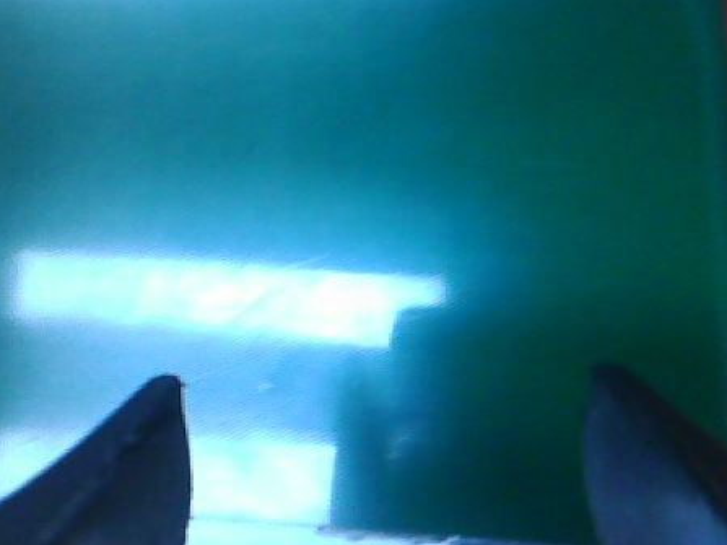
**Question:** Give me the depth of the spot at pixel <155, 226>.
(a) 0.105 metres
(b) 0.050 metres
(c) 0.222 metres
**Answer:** (c)

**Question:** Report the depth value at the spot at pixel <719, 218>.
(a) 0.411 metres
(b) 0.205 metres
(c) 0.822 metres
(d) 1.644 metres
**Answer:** (b)

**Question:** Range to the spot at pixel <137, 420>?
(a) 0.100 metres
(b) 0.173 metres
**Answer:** (a)

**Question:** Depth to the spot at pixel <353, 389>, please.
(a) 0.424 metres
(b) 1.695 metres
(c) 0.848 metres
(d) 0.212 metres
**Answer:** (d)

